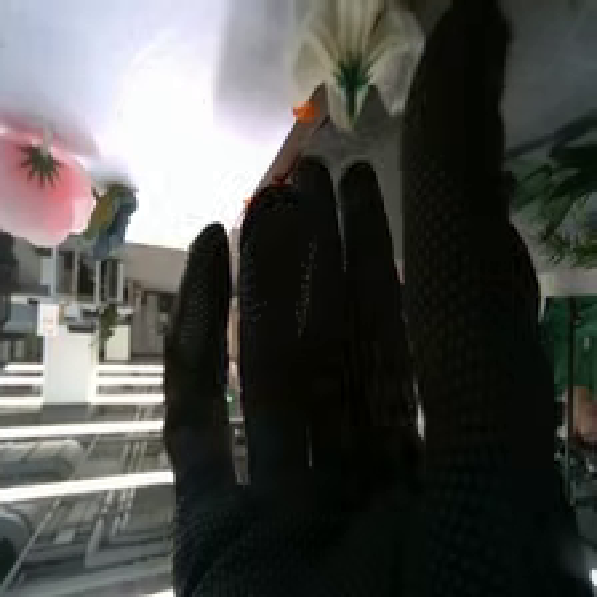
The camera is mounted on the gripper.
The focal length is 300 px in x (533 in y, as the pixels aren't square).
[INFO] round pink bloom position in the image: (41, 179)
[INFO] viewer distance to the blue-and-yellow bloom (centimeters): 23.6
